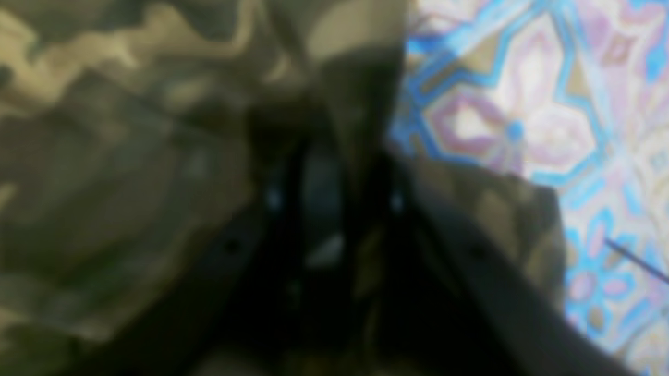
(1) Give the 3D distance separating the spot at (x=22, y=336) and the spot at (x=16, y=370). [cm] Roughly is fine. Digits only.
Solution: 1
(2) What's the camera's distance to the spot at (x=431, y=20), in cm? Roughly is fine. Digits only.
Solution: 19
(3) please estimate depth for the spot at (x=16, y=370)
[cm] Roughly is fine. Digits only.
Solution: 14
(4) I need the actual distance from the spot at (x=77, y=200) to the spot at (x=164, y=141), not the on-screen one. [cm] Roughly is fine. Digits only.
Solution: 3
